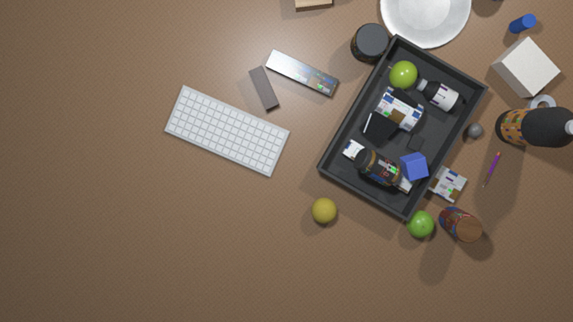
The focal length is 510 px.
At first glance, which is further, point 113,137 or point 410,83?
point 113,137

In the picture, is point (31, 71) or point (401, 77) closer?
point (401, 77)

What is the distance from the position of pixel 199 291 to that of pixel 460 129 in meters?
0.79

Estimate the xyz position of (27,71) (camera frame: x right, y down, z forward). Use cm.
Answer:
(-67.9, -23.4, 134.7)

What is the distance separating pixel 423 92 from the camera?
1283 mm

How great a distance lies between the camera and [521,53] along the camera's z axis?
1235mm

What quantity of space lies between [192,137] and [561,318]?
107.5 cm

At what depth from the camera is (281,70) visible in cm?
129.0

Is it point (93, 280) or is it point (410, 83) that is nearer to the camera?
point (410, 83)

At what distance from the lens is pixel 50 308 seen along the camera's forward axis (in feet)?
4.56

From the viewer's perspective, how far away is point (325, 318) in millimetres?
1369

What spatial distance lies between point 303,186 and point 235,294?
1.124ft

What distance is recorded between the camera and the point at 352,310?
1.36m

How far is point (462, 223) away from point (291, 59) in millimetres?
570

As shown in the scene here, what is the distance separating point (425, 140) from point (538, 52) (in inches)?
13.20

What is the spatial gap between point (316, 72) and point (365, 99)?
148mm

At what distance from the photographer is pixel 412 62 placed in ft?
4.31

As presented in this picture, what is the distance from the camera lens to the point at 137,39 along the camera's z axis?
1.33m

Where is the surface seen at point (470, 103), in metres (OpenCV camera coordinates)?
(0.460, -0.143, 1.283)

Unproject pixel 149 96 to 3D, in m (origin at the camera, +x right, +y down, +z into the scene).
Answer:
(-0.358, -0.168, 1.342)

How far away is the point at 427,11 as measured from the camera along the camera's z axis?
1302mm
